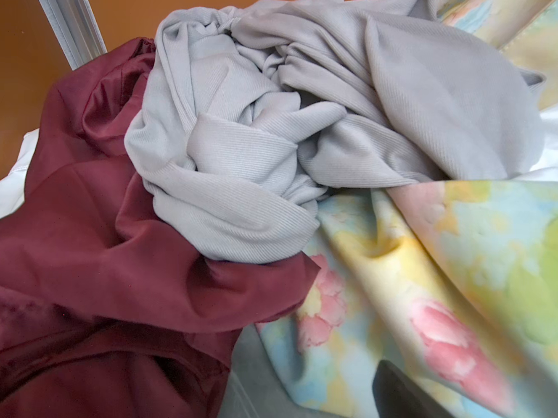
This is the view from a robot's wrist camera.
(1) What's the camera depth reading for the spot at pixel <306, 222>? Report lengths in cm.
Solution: ~12.7 centimeters
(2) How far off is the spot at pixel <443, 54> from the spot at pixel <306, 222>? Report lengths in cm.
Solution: ~13.3 centimeters
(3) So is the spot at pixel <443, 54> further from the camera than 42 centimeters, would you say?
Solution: No
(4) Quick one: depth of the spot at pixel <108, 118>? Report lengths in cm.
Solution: ~22.1 centimeters
